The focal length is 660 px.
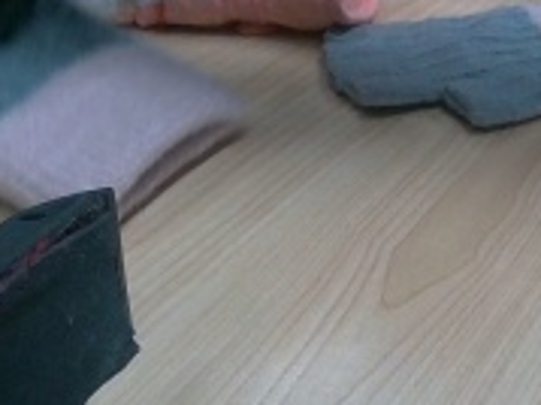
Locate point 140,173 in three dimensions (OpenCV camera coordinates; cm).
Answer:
(-4.2, -1.0, 22.8)

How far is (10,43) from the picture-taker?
24.9 cm

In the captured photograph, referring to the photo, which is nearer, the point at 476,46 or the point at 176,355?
the point at 176,355

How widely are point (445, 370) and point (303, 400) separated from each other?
0.04m

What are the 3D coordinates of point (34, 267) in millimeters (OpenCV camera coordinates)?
(-25, 7, 77)

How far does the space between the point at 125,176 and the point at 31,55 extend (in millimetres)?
63

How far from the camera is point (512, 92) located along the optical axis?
0.26 meters

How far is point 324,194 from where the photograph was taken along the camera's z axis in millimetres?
225

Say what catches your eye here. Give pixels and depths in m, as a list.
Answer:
- matching glove [503,58]: 0.275 m

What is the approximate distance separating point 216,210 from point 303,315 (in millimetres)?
59

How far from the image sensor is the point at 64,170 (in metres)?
0.22

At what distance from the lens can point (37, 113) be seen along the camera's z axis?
23.4cm

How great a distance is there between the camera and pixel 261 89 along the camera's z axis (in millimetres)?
294

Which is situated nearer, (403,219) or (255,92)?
(403,219)

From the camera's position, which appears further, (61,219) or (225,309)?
(225,309)

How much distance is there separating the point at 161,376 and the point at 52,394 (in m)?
0.09

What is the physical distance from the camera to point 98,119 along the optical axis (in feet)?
0.77

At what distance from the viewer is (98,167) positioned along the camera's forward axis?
22.2cm
